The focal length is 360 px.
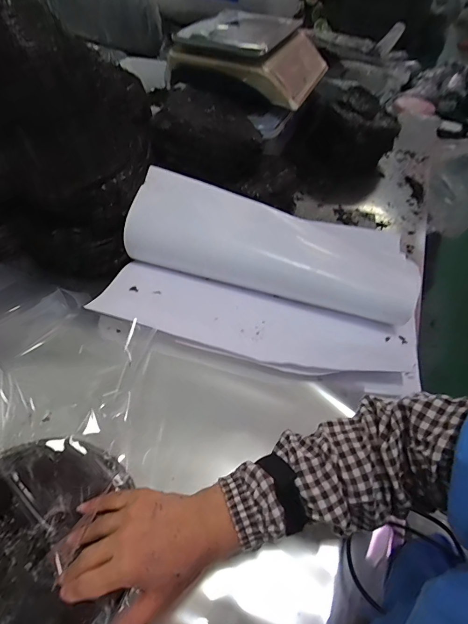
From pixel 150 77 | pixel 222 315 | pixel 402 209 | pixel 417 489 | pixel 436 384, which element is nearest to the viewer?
pixel 417 489

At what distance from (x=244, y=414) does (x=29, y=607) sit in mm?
321

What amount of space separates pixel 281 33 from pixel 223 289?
32.30 inches

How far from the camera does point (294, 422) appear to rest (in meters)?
0.52

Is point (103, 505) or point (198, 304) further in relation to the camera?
point (198, 304)

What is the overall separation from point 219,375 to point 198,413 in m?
0.07

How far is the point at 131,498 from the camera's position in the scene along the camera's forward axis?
340 mm

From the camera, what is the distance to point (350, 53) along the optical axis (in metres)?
1.31

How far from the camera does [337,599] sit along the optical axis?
40.6 cm

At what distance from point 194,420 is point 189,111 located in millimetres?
571

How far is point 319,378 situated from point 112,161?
1.601 ft

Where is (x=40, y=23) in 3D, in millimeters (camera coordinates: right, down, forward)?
(-326, -486, 603)

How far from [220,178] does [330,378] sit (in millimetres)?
420

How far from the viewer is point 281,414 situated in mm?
533

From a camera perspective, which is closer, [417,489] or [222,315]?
[417,489]

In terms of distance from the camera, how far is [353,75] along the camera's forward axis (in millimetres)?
1123

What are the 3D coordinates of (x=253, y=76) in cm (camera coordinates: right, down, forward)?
(4.5, -53.6, 81.6)

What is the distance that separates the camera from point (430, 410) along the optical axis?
1.076 feet

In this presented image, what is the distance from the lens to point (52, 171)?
657 millimetres

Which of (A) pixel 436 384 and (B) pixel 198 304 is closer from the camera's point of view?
(B) pixel 198 304

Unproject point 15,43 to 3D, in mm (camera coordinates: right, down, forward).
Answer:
(-345, -424, 565)

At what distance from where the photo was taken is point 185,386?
1.830ft

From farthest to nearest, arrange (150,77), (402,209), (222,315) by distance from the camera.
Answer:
(150,77) > (402,209) > (222,315)
